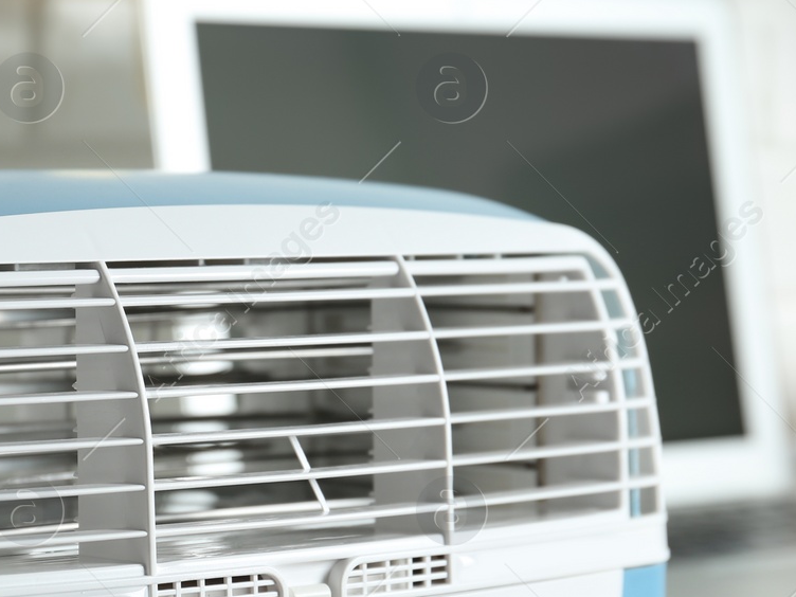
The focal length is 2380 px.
Q: Are the camera and the laptop screen separated by more than 180 cm?
A: No
Q: What is the depth value of the laptop keyboard (cm)? Answer in a sentence.
A: The camera sees the laptop keyboard at a depth of 107.1 cm.
Q: Range to the surface at [199, 236] (cm)? Answer in a sentence.
A: In camera coordinates, the surface at [199, 236] has a depth of 69.4 cm.
